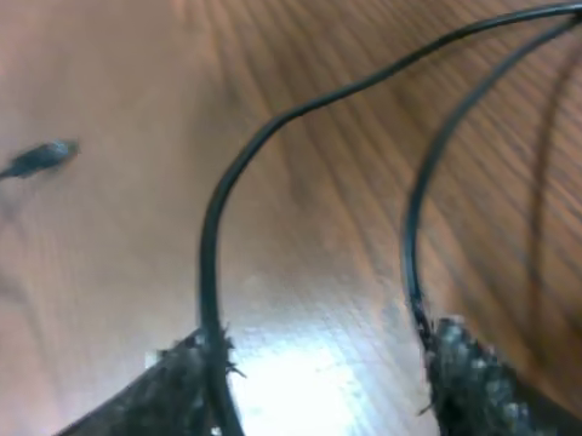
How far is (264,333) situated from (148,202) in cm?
11.6

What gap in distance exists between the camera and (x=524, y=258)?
0.482 ft

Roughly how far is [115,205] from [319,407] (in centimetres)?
18.0

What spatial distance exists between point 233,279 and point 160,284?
0.160ft

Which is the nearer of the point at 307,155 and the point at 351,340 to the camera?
the point at 351,340

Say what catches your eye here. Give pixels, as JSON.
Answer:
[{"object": "black cables", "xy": [207, 244]}]

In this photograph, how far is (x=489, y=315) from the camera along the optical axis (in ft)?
0.484

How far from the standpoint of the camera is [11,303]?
28.2 cm

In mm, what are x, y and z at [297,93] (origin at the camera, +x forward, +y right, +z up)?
(220, 4, 69)

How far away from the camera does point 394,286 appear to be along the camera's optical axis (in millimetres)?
167

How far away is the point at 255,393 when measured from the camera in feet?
0.601

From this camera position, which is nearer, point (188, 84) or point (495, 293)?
point (495, 293)

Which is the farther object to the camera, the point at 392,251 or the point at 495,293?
the point at 392,251

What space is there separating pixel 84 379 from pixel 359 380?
165 mm

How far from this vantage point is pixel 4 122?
356mm

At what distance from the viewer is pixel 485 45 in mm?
177

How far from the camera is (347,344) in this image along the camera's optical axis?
170 mm

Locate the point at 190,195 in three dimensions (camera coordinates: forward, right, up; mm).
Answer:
(235, -58, 13)
